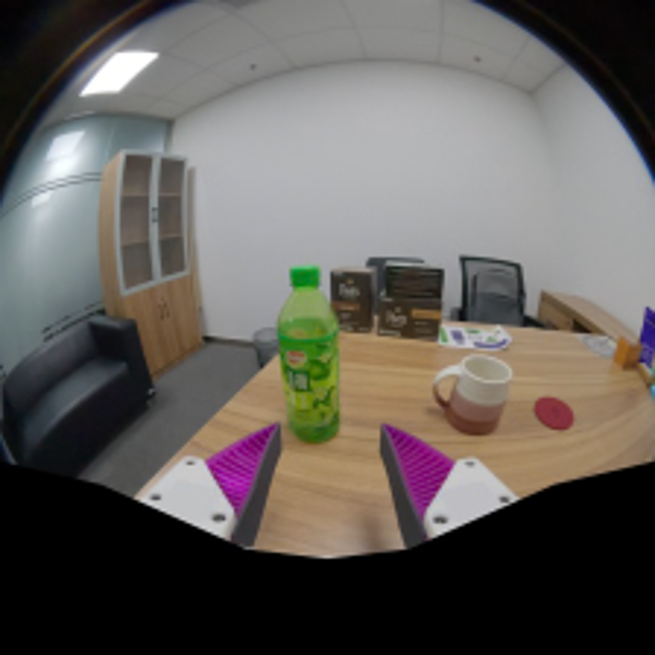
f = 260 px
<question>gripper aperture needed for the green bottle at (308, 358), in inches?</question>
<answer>2.1in</answer>
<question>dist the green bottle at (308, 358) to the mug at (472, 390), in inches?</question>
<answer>7.3in</answer>
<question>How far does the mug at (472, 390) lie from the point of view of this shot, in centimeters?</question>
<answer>24.9cm</answer>
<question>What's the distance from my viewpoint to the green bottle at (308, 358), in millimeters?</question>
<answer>238mm</answer>
